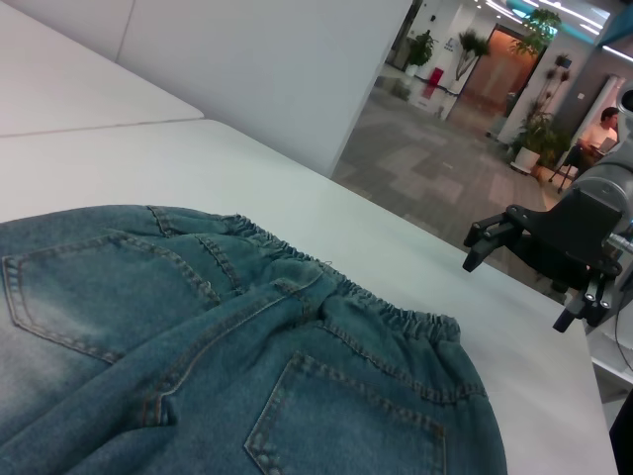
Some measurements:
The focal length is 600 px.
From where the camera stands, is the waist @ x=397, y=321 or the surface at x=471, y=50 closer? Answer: waist @ x=397, y=321
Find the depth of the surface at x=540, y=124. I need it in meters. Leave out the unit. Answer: 5.671
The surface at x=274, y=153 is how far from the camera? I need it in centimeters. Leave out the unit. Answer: 85.9
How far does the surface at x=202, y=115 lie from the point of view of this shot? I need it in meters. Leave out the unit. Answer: 0.887
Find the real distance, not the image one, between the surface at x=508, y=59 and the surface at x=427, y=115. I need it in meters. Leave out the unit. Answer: 0.876
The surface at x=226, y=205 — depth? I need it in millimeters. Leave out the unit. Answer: 616
